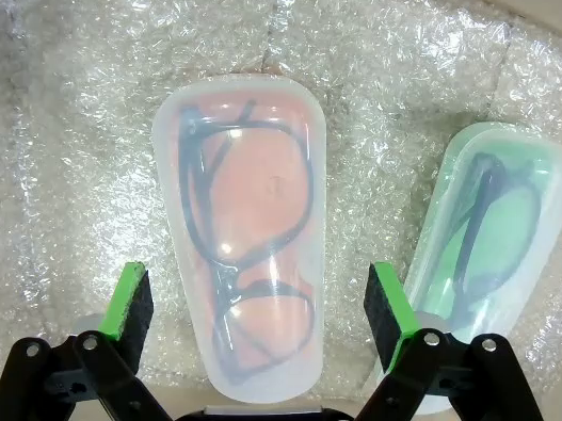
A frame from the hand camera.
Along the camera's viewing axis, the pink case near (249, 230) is 16.3 centimetres out.
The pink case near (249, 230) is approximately 6.9 centimetres in width.
